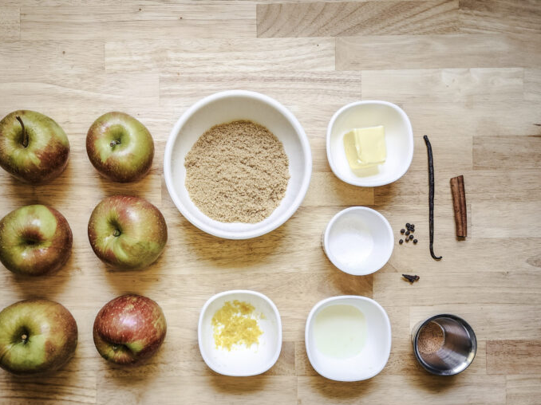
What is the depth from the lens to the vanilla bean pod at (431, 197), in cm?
46.9
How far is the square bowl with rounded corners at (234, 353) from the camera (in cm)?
45.5
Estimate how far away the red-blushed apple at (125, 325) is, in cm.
42.0
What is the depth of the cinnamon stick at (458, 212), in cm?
46.8
